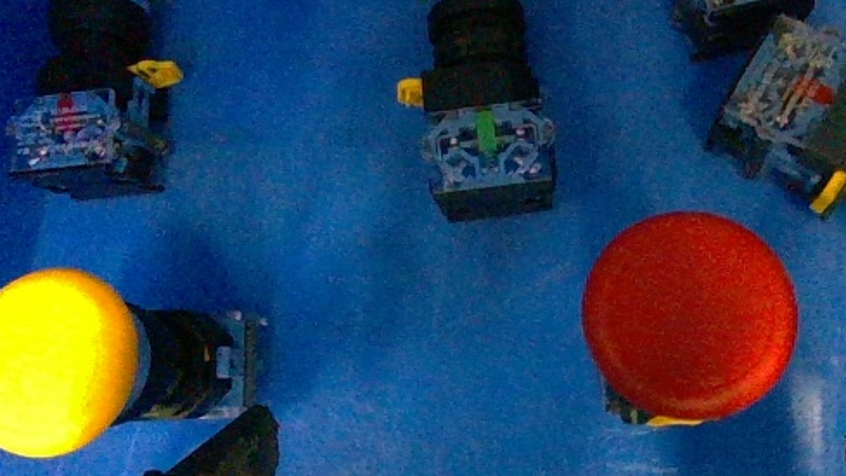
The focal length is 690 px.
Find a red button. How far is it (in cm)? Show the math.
Position in the image: (689, 315)
Endpoints: (657, 215), (724, 417)
Size in the image = √((724 − 657)² + (417 − 215)²) = 213 px
Real size ≈ 3.7 cm
Depth = focal length × real size / size in the image = 690 × 3.7 / 213 = 12.0 cm
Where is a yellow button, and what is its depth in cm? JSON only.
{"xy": [51, 360], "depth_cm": 13.0}
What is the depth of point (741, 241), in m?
0.120
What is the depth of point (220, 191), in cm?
21.5
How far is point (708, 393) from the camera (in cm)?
11.4
